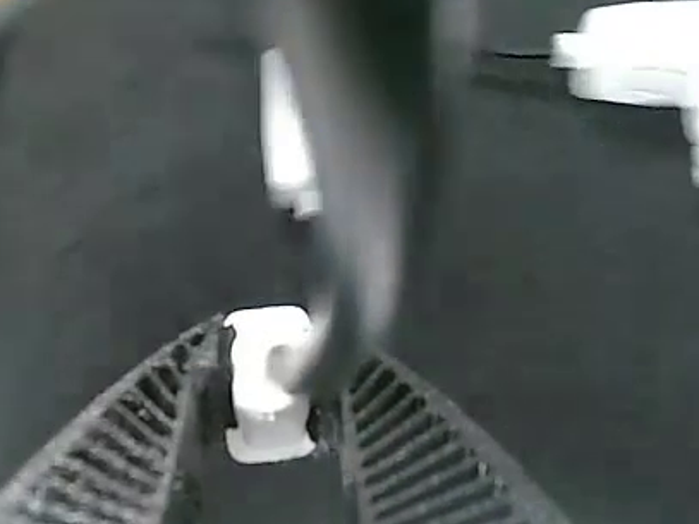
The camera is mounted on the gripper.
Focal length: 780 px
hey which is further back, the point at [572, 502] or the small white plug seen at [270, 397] The point at [572, 502].
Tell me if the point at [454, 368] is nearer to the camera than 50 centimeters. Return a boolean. True
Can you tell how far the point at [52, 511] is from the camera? Roughly 0.087 meters.
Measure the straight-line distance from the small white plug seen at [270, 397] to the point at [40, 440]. Roughly 0.127 meters.
